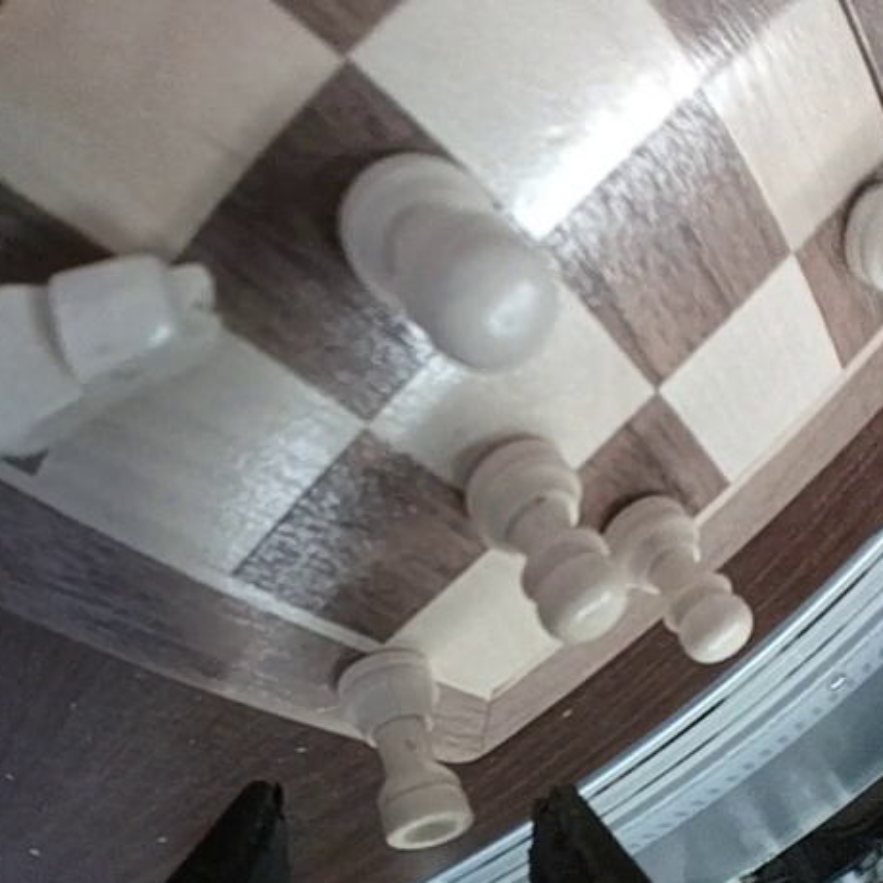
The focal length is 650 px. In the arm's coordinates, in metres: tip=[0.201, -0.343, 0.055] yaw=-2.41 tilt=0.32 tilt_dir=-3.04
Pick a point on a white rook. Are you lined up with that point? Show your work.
White rook: pixel (405, 755)
Where the gripper would land: (410, 815)
Error right in the picture ≈ 0.002 m
Error up in the picture ≈ 0.008 m
Picture right, in the arm's axes = (cos(yaw), sin(yaw)) = (cos(-2.41), sin(-2.41)) = (-0.744, -0.668)
Picture up, in the arm's axes = (-sin(yaw), cos(yaw)) = (0.668, -0.744)
Move = error right × picture right + error up × picture up = 0.002 × (-0.744, -0.668) + 0.008 × (0.668, -0.744) = (0.004, -0.007) m
Goal = tip + move = (0.201, -0.343) + (0.004, -0.007) = (0.205, -0.350) m
Distance to move = √(0.004² + (-0.007)²) = 0.008 m
Lined up (within 0.02 m)? 0.008 < 0.02, so yes
